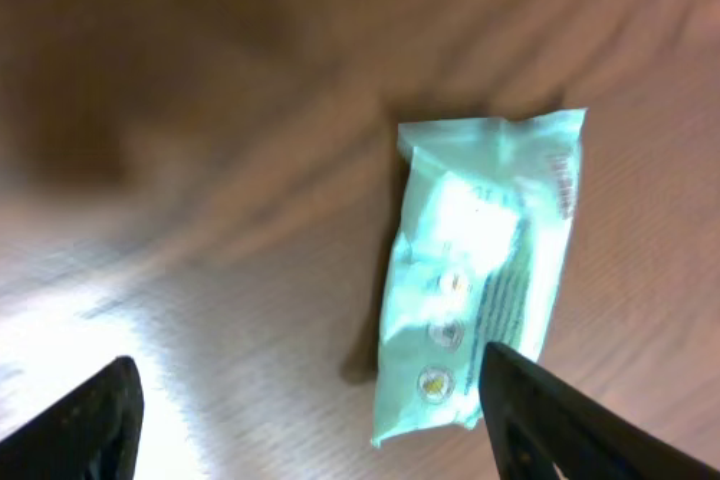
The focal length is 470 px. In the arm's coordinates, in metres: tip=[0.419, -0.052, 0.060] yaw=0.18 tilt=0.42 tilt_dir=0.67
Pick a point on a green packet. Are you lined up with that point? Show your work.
Green packet: at (477, 257)
Spot straight below the gripper: (221, 274)
Offset right in the image ~ 0.088 m
Offset up in the image ~ 0.003 m
Image right, in the arm's axes = (cos(yaw), sin(yaw)) = (cos(0.18), sin(0.18)) = (0.984, 0.179)
Image up, in the arm's axes = (-sin(yaw), cos(yaw)) = (-0.179, 0.984)
Move = offset right * image right + offset up * image up = 0.088 * (0.984, 0.179) + 0.003 * (-0.179, 0.984) = (0.086, 0.019) m
Goal = tip + move = (0.419, -0.052) + (0.086, 0.019) = (0.505, -0.033) m
Length of the move = sqrt(0.086**2 + 0.019**2) = 0.088 m
Lined up (within 0.02 m)? 0.088 >= 0.02, so no
